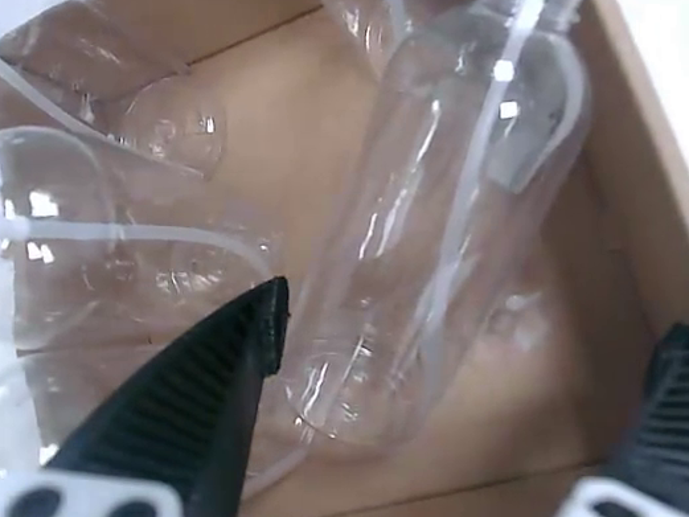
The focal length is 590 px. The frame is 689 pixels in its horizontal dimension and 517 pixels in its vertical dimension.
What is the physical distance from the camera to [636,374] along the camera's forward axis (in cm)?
16.2

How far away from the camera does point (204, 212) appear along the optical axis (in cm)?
20.8

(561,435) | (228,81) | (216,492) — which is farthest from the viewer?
(228,81)

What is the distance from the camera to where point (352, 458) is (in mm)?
182

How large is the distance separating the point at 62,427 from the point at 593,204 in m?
0.188

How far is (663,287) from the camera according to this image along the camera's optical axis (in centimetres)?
13.9

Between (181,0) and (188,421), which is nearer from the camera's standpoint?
(188,421)

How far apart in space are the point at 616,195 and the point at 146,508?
131mm

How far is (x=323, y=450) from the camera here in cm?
18.4

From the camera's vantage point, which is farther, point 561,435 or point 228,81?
point 228,81

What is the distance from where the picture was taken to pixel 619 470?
0.083 metres

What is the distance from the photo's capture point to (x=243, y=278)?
20.0cm

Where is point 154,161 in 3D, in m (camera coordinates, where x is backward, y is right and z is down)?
(-0.217, -0.070, -0.036)

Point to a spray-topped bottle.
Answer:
[427, 251]

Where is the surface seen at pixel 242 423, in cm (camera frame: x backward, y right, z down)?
(-11.0, -1.9, 3.0)

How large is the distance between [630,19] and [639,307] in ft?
0.266

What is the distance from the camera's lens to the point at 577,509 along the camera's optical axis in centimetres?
7.5
